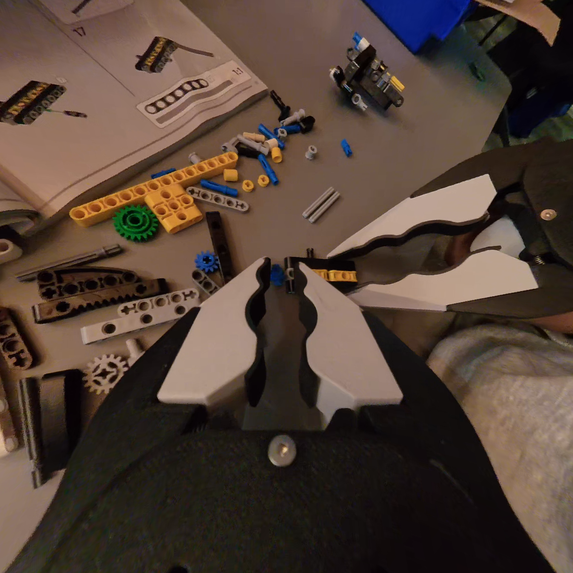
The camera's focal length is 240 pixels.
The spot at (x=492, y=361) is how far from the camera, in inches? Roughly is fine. 6 in
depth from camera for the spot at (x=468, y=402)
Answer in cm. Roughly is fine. 15 cm
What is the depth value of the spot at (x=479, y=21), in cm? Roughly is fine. 224 cm
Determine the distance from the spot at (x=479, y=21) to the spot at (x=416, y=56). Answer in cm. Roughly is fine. 333 cm
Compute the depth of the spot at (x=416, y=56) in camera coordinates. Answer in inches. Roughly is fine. 12 in
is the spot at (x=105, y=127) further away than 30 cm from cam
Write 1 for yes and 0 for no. 0
